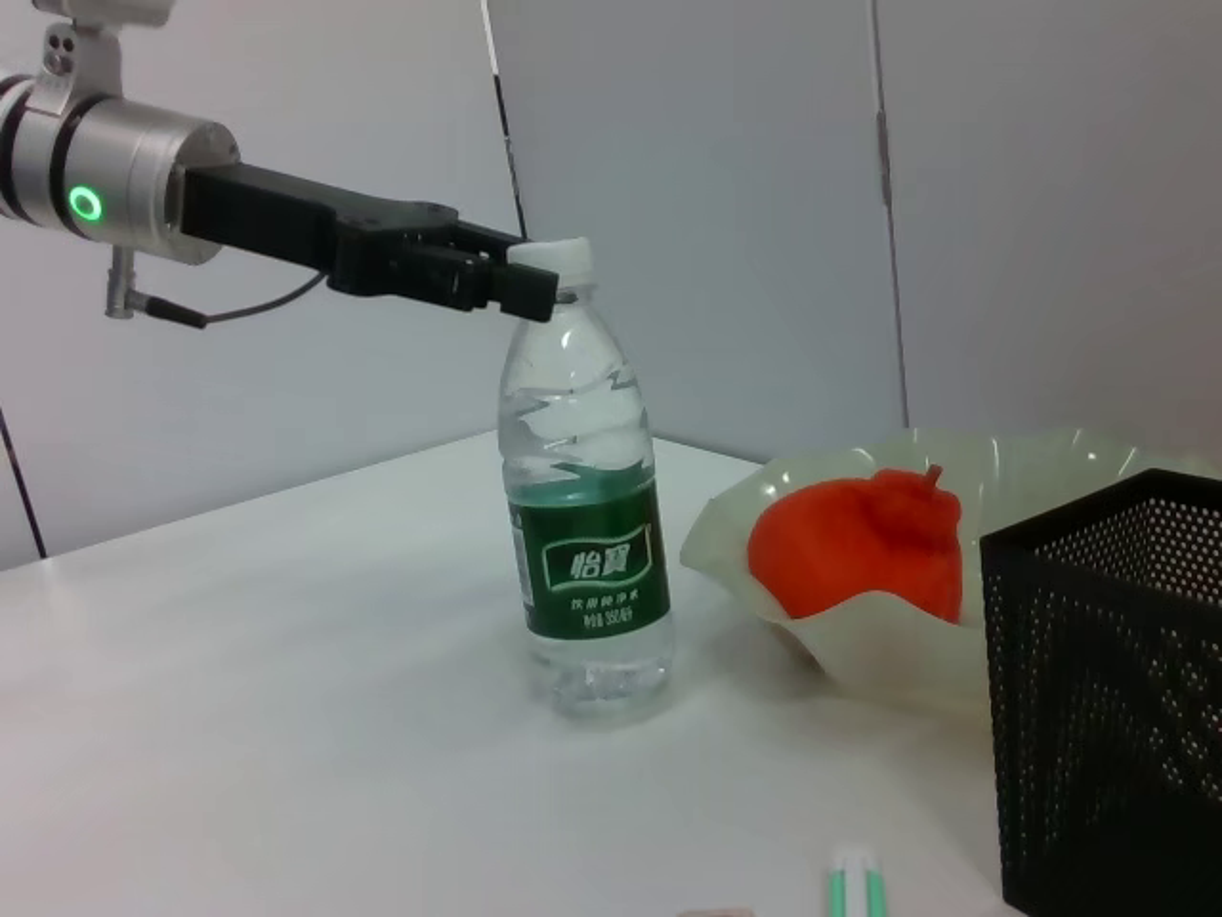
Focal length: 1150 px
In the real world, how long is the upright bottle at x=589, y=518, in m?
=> about 0.181 m
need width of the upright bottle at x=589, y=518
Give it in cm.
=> about 6.0 cm
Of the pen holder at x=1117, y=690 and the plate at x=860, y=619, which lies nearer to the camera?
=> the pen holder
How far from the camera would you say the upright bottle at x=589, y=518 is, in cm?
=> about 43.3 cm
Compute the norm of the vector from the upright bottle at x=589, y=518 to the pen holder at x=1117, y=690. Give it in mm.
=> about 208 mm
